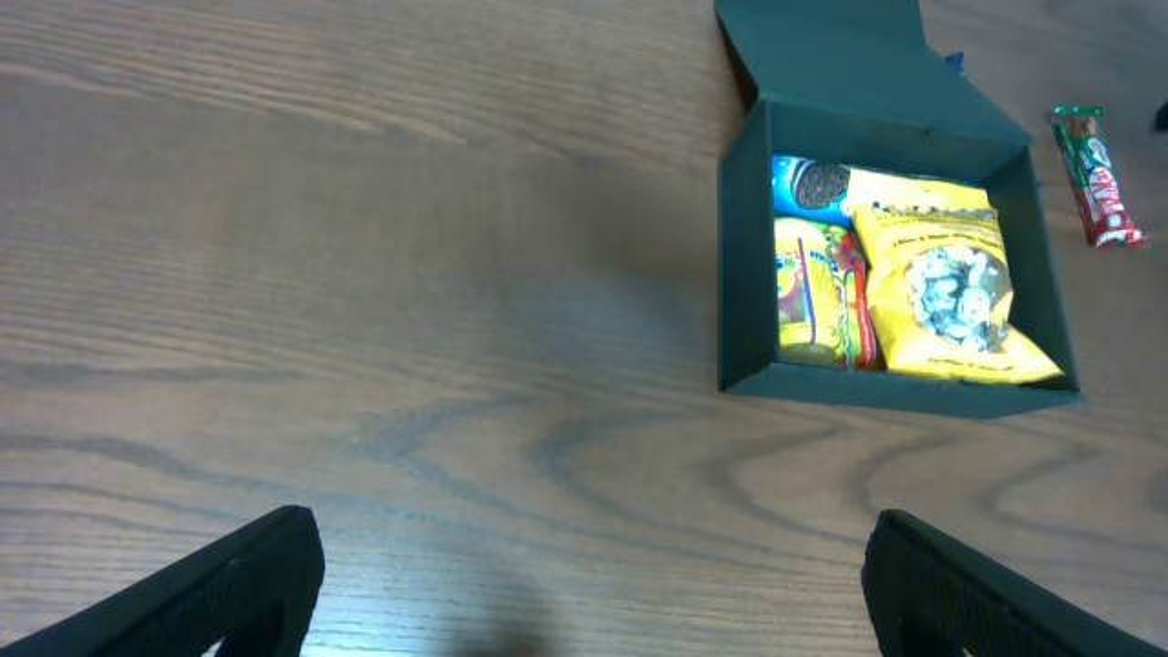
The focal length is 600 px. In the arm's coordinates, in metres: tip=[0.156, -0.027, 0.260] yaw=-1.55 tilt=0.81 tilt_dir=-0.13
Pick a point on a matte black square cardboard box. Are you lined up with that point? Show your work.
Matte black square cardboard box: at (865, 103)
Spot straight below the gripper: (509, 536)
Error right in the picture ≈ 0.227 m
Error up in the picture ≈ 0.286 m
Picture right, in the arm's axes = (cos(yaw), sin(yaw)) = (cos(-1.55), sin(-1.55)) = (0.021, -1.000)
Picture up, in the arm's axes = (-sin(yaw), cos(yaw)) = (1.000, 0.021)
Move = error right × picture right + error up × picture up = 0.227 × (0.021, -1.000) + 0.286 × (1.000, 0.021) = (0.291, -0.221) m
Target = tip + move = (0.156, -0.027) + (0.291, -0.221) = (0.447, -0.248) m
Length of the move = √(0.291² + (-0.221)²) = 0.365 m
Lined up (within 0.02 m)? 0.365 ≥ 0.02, so no
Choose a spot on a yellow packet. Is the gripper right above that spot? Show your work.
Yellow packet: at (938, 280)
Spot straight below the gripper: (509, 536)
Error right in the picture ≈ 0.264 m
Error up in the picture ≈ 0.159 m
Picture right, in the arm's axes = (cos(yaw), sin(yaw)) = (cos(-1.55), sin(-1.55)) = (0.021, -1.000)
Picture up, in the arm's axes = (-sin(yaw), cos(yaw)) = (1.000, 0.021)
Move = error right × picture right + error up × picture up = 0.264 × (0.021, -1.000) + 0.159 × (1.000, 0.021) = (0.165, -0.261) m
Target = tip + move = (0.156, -0.027) + (0.165, -0.261) = (0.321, -0.288) m
Length of the move = √(0.165² + (-0.261)²) = 0.309 m
Lined up (within 0.02 m)? 0.309 ≥ 0.02, so no
